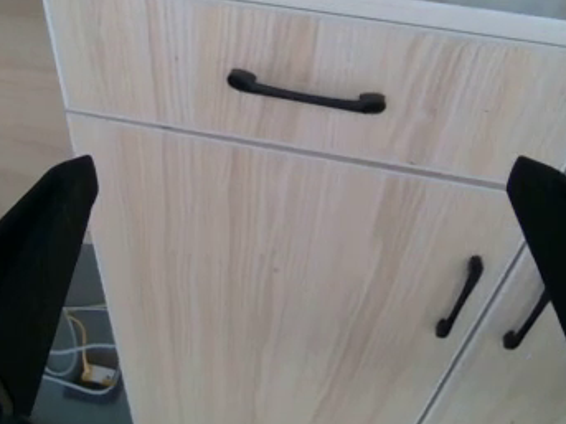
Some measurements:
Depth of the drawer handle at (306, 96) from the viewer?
0.448 meters
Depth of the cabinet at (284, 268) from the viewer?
0.629 meters
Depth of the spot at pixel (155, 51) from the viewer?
0.463 meters
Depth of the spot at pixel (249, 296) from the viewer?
0.677 meters
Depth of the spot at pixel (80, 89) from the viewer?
0.504 meters
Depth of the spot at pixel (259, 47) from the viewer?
0.443 meters
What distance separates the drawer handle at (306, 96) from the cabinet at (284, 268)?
0.241 meters
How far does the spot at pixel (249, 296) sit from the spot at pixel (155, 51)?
0.328 meters
